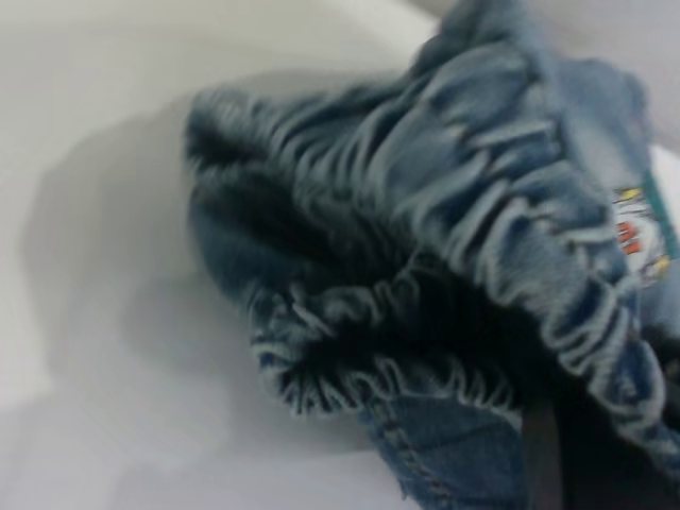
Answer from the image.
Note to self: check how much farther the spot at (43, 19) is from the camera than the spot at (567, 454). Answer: roughly 11.3 centimeters
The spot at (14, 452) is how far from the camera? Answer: roughly 18.8 centimeters
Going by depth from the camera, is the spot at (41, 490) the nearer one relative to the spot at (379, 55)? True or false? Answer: true
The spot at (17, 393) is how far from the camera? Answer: roughly 19.0 centimeters
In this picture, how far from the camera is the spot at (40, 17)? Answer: roughly 20.7 centimeters
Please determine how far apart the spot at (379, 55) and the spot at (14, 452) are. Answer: roughly 23.9 centimeters
